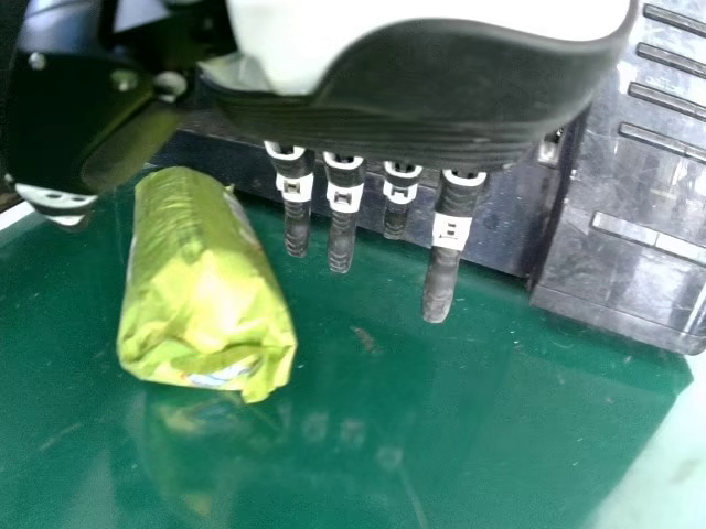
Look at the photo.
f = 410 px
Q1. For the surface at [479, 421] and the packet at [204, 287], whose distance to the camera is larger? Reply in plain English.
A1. The surface at [479, 421] is the farther one.

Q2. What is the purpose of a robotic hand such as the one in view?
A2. It is normally used for grasping and handling objects.

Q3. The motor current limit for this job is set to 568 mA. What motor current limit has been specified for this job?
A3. The specified motor current limit is 568 mA.

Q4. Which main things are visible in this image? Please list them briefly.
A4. Robotic hand, yellow-green package, black equipment, glossy green surface

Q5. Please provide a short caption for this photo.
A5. Robot hand above a green surface

